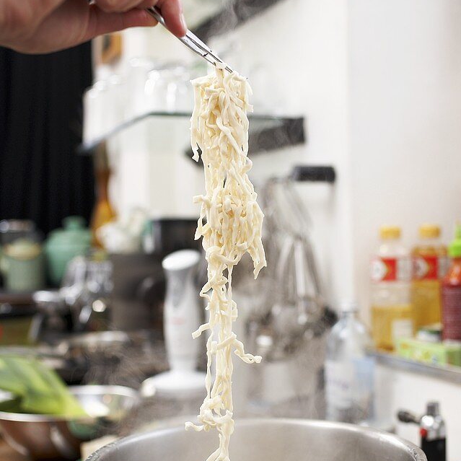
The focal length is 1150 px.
range to the sauce bottle at 459,293	161 cm
the yellow oil bottle at 428,276 distance from viewpoint	175 cm
far object the plastic water bottle at 350,370 vs the spot at 216,254	the plastic water bottle at 350,370
the sauce bottle at 459,293 distance from the plastic water bottle at 350,370	20 cm
